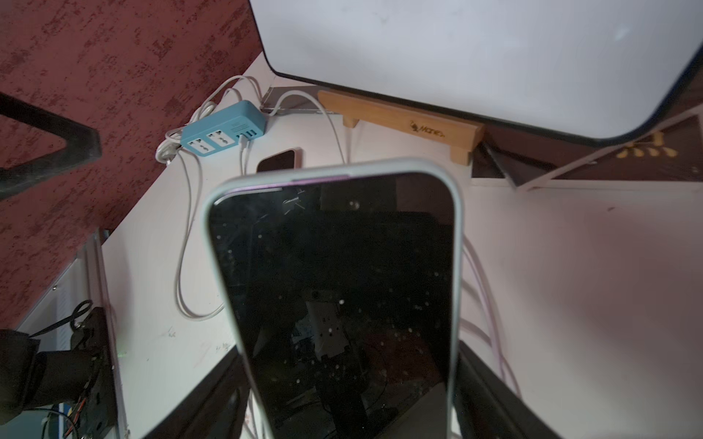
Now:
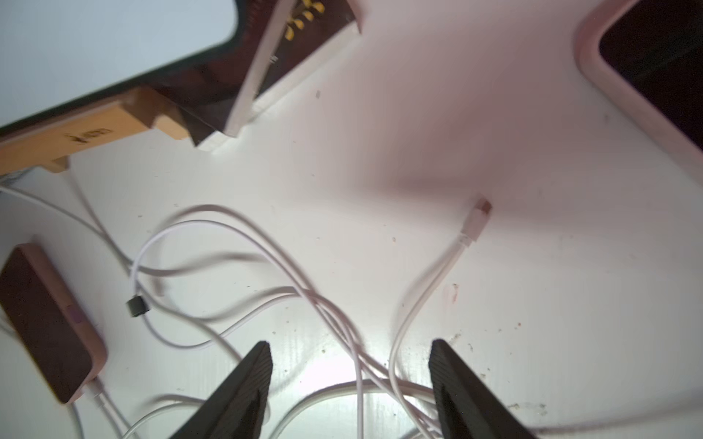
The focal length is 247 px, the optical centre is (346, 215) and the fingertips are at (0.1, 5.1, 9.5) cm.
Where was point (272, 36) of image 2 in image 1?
[608, 149]
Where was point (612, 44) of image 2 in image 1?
out of view
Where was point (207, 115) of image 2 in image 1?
[509, 167]
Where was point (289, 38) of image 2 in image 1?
[619, 157]
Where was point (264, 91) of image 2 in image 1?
[567, 178]
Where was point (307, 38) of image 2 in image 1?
[639, 166]
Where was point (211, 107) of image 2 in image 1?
[520, 164]
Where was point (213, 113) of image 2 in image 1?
[518, 169]
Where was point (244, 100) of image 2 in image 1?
[549, 175]
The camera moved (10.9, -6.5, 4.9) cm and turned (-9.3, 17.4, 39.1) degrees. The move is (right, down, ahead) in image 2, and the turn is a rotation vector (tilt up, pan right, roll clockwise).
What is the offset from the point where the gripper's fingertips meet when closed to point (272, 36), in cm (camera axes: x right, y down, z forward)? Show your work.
Same point in image 1: (608, 149)
Lens distortion: small
With the camera's turn undone = (608, 149) rotated by (9.3, -17.4, -39.1) degrees = (411, 8)
Disparity in x = 411 - 272 = 139 px
Pixels from centre = 411 - 346 = 65 px
Depth = (focal length * move right - pixels from centre * move ahead) / disparity = (247 * 10.9 - 65 * 4.9) / 139 = (2692.3 - 318.5) / 139 = 2373.8 / 139 = 17.1 cm
Right of the camera: about -5.2 cm
Down from the camera: about -11.7 cm
From the fingertips = (right, down, depth) - fingertips = (-5.2, -11.7, 17.1) - (0.1, 5.1, 9.5) = (-5.3, -16.8, 7.6) cm
Between the fingers? no
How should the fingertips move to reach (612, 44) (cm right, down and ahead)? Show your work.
Same point in image 1: out of view, so can't triangulate
Depth by eye: about 13.4 cm
Right of the camera: about 14.5 cm
Down from the camera: about -8.7 cm
From the fingertips = (right, down, depth) - fingertips = (14.5, -8.7, 13.4) - (0.1, 5.1, 9.5) = (14.4, -13.8, 3.9) cm
Between the fingers? no
